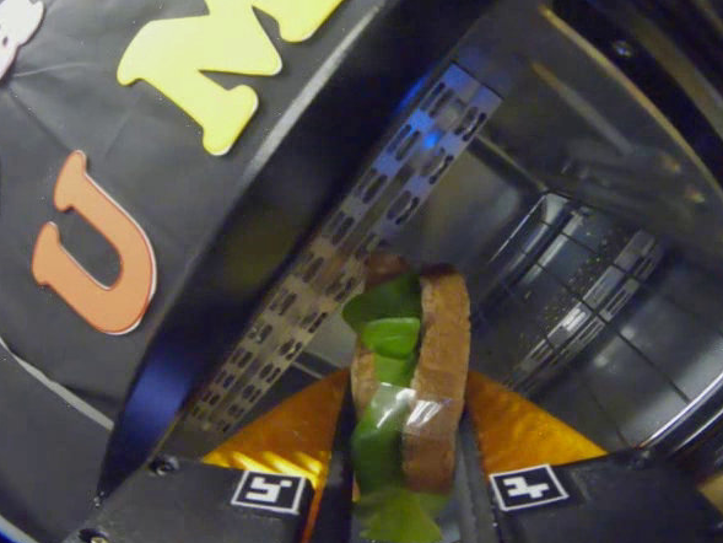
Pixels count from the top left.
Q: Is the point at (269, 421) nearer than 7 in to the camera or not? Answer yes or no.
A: yes
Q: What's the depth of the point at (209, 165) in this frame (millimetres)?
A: 553
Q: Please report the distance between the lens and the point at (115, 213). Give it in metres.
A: 0.598
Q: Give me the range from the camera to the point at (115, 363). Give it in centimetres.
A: 71.0
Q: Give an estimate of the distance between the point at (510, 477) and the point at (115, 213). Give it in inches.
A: 28.5
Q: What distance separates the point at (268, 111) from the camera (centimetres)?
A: 51.8
